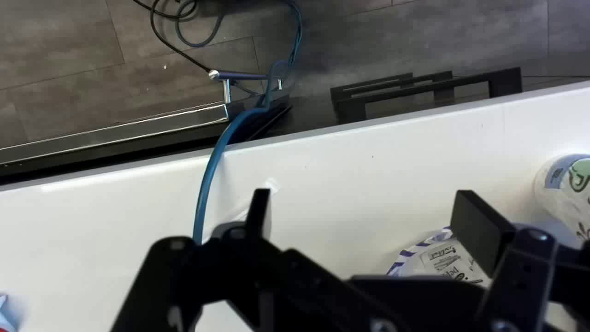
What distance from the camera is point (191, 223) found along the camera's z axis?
1.158ft

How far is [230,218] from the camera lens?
1.141ft

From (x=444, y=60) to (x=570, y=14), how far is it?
37.4 cm

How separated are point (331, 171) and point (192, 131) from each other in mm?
167

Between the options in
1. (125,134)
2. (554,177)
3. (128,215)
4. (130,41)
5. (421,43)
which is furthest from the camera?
(130,41)

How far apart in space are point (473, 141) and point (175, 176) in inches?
11.27

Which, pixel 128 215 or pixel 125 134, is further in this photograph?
pixel 125 134

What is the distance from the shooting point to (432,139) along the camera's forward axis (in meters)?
0.311

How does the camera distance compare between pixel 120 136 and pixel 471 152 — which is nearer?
pixel 471 152

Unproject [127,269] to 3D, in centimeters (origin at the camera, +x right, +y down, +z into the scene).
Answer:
(-19.0, 11.4, 37.8)

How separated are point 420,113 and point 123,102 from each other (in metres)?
1.181

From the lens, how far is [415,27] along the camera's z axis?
41.52 inches

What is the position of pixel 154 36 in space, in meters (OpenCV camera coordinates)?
(-0.482, -0.440, 1.142)

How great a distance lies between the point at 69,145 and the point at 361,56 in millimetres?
896

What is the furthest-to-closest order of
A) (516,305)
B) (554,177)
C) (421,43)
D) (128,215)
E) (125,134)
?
(421,43)
(125,134)
(128,215)
(554,177)
(516,305)

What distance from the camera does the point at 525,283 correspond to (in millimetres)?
85

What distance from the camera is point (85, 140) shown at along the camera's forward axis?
1.294ft

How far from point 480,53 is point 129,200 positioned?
1099 millimetres

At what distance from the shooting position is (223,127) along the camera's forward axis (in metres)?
0.378

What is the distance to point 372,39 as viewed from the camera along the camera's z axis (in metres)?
1.071

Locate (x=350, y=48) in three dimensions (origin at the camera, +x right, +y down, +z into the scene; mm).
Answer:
(169, -380, 1081)

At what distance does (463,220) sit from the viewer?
0.149m

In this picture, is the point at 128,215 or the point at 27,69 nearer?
the point at 128,215
